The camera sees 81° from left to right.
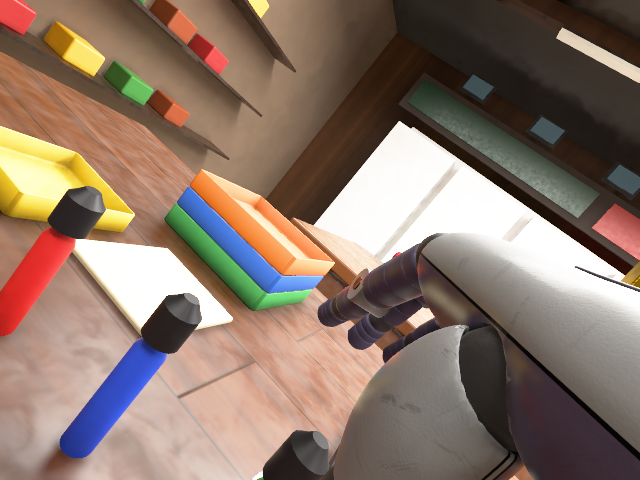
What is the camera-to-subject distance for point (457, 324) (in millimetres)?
93

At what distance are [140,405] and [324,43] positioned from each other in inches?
236.64

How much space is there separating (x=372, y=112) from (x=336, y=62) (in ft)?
3.86

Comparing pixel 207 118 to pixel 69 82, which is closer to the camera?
pixel 69 82

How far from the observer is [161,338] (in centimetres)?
20.1

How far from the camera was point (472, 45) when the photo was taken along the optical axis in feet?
18.24

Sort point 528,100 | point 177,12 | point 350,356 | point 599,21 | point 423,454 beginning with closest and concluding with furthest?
point 423,454, point 350,356, point 177,12, point 599,21, point 528,100

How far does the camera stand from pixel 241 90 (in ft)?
15.97

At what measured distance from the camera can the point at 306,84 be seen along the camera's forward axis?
5.83 metres

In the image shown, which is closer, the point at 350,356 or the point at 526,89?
the point at 350,356

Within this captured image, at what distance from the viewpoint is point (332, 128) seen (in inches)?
276.86

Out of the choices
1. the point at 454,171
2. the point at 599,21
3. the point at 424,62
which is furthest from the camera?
the point at 424,62

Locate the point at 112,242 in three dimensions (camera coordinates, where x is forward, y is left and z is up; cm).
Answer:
(42.8, 23.5, -0.3)

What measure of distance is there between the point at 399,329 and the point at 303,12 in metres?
4.59

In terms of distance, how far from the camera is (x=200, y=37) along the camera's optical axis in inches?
150.29

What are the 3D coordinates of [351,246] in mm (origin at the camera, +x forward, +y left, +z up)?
(2580, -215, -44)

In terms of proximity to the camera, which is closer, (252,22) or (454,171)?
(252,22)

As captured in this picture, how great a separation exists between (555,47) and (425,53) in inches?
102.63

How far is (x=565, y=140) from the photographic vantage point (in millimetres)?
5868

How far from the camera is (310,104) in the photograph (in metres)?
6.28

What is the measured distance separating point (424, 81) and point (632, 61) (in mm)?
2555

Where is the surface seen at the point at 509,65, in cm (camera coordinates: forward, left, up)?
(534.2, -268.3, 247.1)

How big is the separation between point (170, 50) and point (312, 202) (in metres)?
3.72
